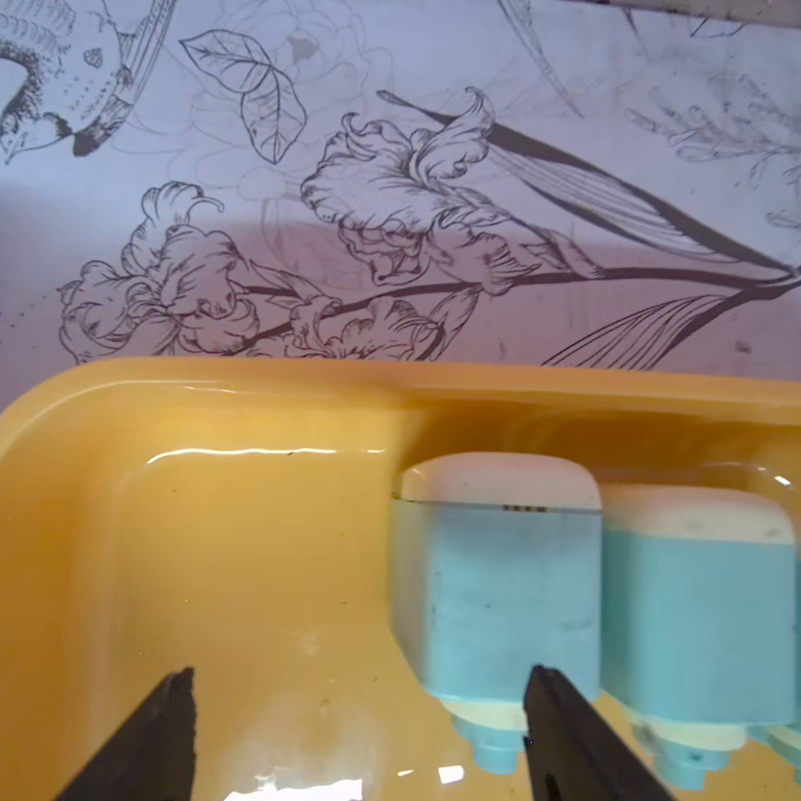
If the photo were flipped vertically, which side would the yellow tray at pixel <169, 514> be on, right or left?
(1) right
(2) left
2
If the yellow tray at pixel <169, 514> were knocked straight sideways toward the farther of the photo's left and right edges, which edge would it head for, left or right?
(1) right
(2) left
1
